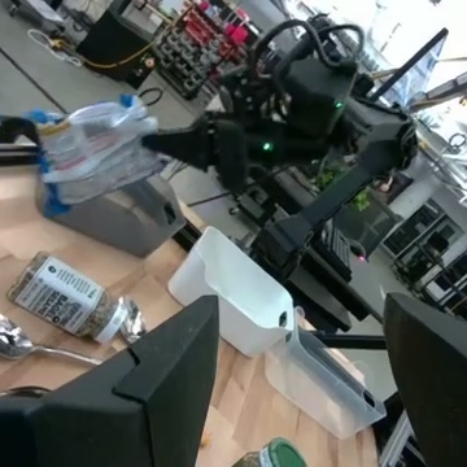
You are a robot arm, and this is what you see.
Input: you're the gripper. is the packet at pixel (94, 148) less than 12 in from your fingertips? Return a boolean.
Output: False
